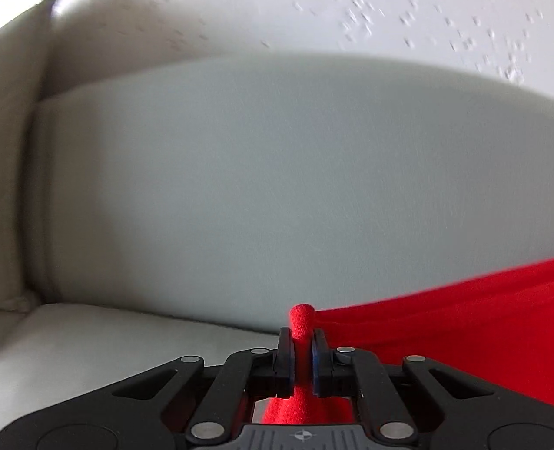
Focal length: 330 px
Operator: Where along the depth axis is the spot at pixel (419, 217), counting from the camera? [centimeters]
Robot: 29.5 cm
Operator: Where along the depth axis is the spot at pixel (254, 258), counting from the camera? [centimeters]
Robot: 33.4 cm
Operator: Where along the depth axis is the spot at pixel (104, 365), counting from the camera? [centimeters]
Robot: 25.8 cm
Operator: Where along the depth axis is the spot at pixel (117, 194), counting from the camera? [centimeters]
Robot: 36.4 cm
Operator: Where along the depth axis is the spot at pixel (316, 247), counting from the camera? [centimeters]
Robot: 32.0 cm
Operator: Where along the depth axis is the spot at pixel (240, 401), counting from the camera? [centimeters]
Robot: 6.7 cm
